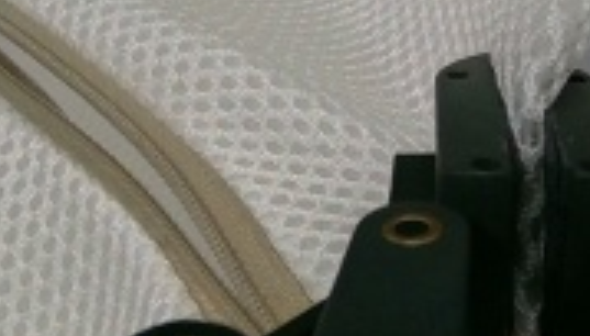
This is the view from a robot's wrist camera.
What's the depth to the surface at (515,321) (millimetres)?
86
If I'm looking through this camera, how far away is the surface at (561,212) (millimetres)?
74
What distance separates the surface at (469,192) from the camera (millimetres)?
76
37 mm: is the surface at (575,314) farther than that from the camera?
Yes.
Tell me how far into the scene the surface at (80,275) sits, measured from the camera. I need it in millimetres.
149
